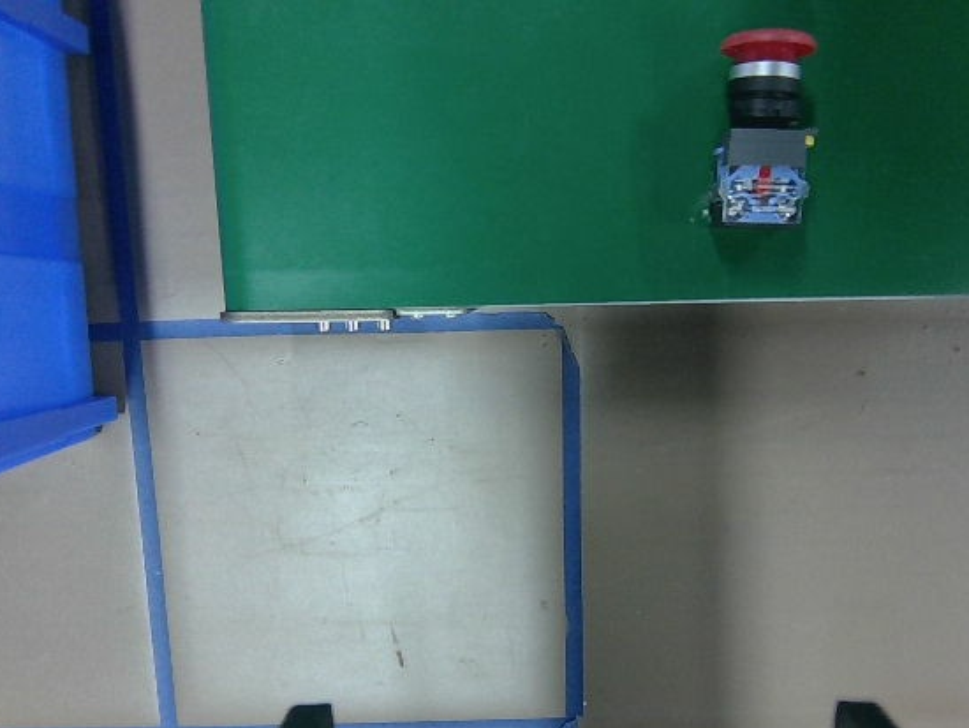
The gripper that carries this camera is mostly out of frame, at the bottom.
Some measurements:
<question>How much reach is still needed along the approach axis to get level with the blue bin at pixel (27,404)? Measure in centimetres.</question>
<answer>Approx. 22.9 centimetres</answer>
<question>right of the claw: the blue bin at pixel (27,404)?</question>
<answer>No</answer>
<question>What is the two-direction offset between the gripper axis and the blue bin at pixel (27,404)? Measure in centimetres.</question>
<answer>Left 25.1 centimetres; up 4.2 centimetres</answer>
